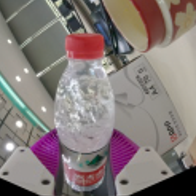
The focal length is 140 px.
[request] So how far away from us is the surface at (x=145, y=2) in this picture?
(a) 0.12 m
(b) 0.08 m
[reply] (b)
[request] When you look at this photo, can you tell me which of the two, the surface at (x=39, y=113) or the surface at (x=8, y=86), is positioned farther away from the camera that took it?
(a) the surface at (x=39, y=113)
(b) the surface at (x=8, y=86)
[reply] (a)
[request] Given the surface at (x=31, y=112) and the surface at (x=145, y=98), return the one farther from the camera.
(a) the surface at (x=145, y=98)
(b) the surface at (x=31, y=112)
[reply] (b)
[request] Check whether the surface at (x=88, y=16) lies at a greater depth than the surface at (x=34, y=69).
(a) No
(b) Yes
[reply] (a)
